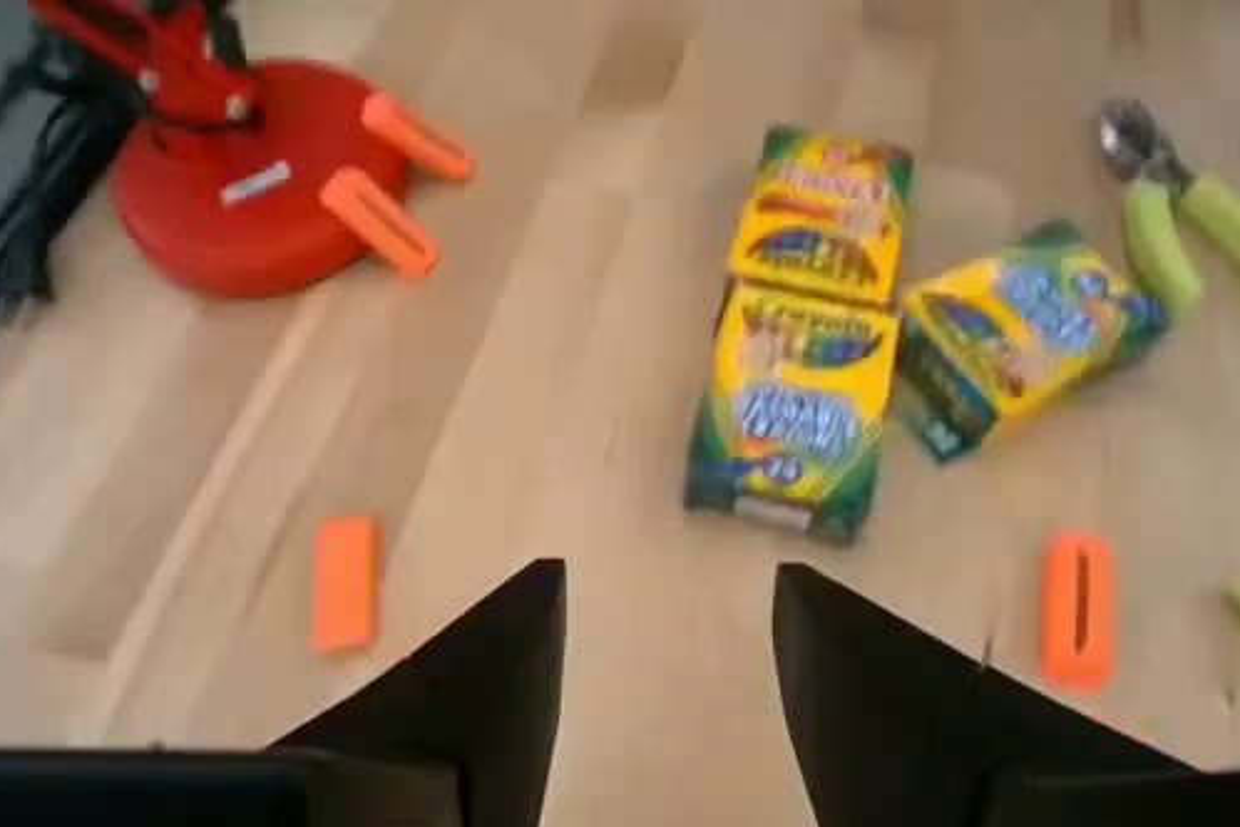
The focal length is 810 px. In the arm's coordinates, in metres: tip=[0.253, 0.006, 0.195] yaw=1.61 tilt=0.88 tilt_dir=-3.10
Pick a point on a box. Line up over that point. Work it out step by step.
Box: pixel (786, 438)
Spot straight below the gripper: (623, 800)
Offset right in the picture ~ 0.067 m
Offset up in the picture ~ 0.131 m
Picture right, in the arm's axes = (cos(yaw), sin(yaw)) = (cos(1.61), sin(1.61)) = (-0.039, 0.999)
Picture up, in the arm's axes = (-sin(yaw), cos(yaw)) = (-0.999, -0.039)
Move = offset right * picture right + offset up * picture up = 0.067 * (-0.039, 0.999) + 0.131 * (-0.999, -0.039) = (-0.133, 0.062) m
New position = tip + move = (0.253, 0.006) + (-0.133, 0.062) = (0.120, 0.068) m
Length of the move = sqrt((-0.133)**2 + 0.062**2) = 0.147 m
Already lined up (within 0.02 m)? 0.147 >= 0.02, so no
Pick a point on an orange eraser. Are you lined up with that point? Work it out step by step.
Orange eraser: pixel (349, 532)
Spot straight below the gripper: (623, 800)
Offset right in the picture ~ -0.111 m
Offset up in the picture ~ 0.100 m
Picture right, in the arm's axes = (cos(yaw), sin(yaw)) = (cos(1.61), sin(1.61)) = (-0.039, 0.999)
Picture up, in the arm's axes = (-sin(yaw), cos(yaw)) = (-0.999, -0.039)
Move = offset right * picture right + offset up * picture up = -0.111 * (-0.039, 0.999) + 0.100 * (-0.999, -0.039) = (-0.096, -0.115) m
New position = tip + move = (0.253, 0.006) + (-0.096, -0.115) = (0.157, -0.109) m
Length of the move = sqrt((-0.096)**2 + (-0.115)**2) = 0.150 m
Lined up (within 0.02 m)? 0.150 >= 0.02, so no
